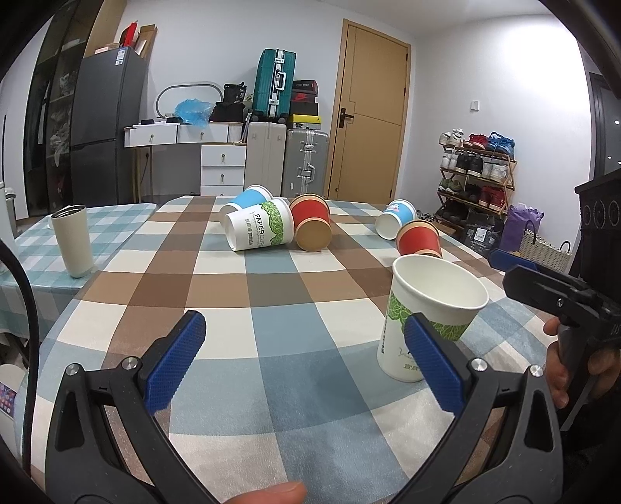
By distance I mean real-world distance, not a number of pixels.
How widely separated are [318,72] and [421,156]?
1531 millimetres

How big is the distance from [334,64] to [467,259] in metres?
2.624

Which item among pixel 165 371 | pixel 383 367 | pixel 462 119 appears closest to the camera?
pixel 165 371

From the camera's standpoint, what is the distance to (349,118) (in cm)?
235.6

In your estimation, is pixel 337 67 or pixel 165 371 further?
pixel 337 67

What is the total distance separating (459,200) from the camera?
65.56 inches

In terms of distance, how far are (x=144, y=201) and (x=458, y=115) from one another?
329.3 cm

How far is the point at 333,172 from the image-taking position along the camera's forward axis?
2522mm

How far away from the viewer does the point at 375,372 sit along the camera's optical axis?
167 mm

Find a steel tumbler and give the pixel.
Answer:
[73, 240]

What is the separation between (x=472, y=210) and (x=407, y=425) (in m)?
1.970

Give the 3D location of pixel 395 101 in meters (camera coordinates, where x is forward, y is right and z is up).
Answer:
(2.452, 1.128, 1.833)

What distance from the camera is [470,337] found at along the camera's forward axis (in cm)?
20.0

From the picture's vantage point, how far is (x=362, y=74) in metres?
2.195

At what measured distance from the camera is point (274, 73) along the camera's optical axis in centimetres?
152.4

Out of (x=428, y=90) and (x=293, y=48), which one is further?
(x=428, y=90)

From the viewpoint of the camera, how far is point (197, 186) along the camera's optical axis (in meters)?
2.030

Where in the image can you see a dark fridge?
[106, 132]

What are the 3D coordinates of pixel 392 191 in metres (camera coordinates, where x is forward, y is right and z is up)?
(2.886, 1.120, 0.711)
